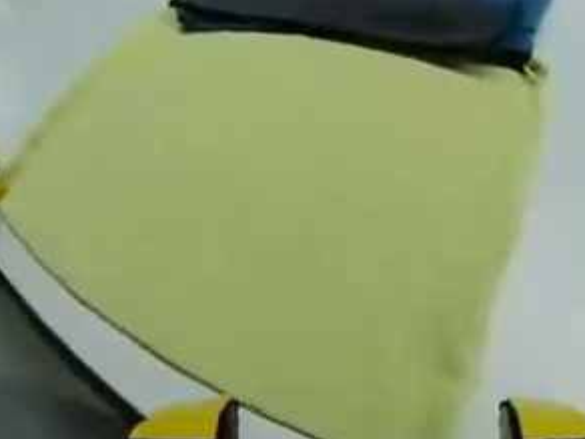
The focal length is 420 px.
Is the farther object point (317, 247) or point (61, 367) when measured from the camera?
point (61, 367)

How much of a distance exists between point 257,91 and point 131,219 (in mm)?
115

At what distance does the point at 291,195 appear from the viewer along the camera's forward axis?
21.5cm

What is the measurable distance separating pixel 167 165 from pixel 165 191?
2.0 centimetres

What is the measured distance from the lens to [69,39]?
1.432 ft

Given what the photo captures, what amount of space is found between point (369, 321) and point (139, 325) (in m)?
0.111

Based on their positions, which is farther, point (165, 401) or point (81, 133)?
point (81, 133)

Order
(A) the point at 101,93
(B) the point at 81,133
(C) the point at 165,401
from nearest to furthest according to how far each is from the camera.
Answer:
(C) the point at 165,401, (B) the point at 81,133, (A) the point at 101,93

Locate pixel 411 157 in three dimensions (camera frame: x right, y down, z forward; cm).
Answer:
(6.1, -3.2, 21.1)

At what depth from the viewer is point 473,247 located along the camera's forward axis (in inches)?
6.89

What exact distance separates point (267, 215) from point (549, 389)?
152mm

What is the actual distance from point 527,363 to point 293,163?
0.152 metres

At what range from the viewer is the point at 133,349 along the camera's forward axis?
7.53 inches

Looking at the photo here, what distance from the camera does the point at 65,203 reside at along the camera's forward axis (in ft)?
0.851

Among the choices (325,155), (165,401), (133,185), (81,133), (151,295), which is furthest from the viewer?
(81,133)

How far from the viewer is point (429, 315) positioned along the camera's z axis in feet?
0.536

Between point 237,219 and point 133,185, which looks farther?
point 133,185

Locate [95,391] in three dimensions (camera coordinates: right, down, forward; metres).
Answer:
(-0.115, 0.094, 0.207)

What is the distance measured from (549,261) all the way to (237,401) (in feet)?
0.490

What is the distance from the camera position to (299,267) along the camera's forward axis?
0.627ft

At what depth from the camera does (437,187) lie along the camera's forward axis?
7.77 inches

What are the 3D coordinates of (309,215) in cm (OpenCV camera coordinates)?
(0.8, -0.2, 20.6)

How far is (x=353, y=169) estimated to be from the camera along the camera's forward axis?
215 mm
